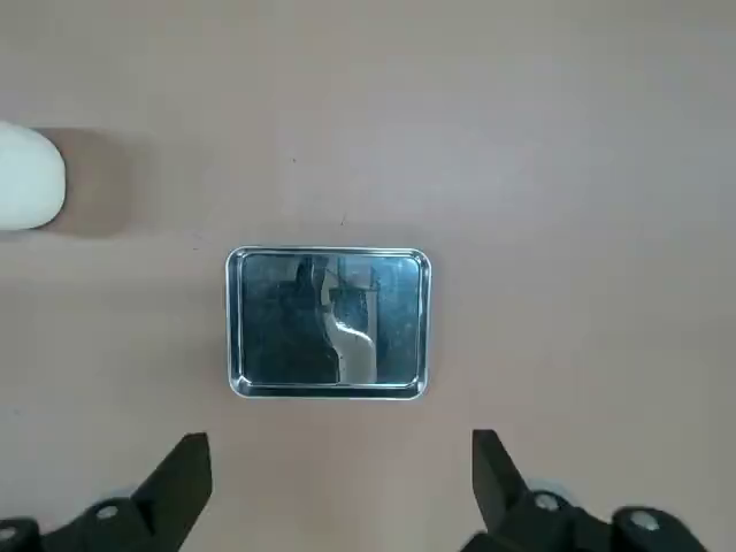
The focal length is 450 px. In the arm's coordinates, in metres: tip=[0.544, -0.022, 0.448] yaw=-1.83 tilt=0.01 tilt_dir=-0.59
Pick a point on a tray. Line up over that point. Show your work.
Tray: at (328, 321)
Spot straight below the gripper: (363, 283)
Gap right in the picture ≈ -0.048 m
Gap up in the picture ≈ -0.051 m
Picture right, in the arm's axes = (cos(yaw), sin(yaw)) = (cos(-1.83), sin(-1.83)) = (-0.256, -0.967)
Picture up, in the arm's axes = (-sin(yaw), cos(yaw)) = (0.967, -0.256)
Move = gap right · picture right + gap up · picture up = -0.048 · (-0.256, -0.967) + (-0.051) · (0.967, -0.256) = (-0.037, 0.059) m
Target = tip + move = (0.544, -0.022) + (-0.037, 0.059) = (0.507, 0.037) m
Distance to move = √((-0.037)² + 0.059²) = 0.070 m
Lined up before the move (within 0.02 m)? 0.070 ≥ 0.02, so no
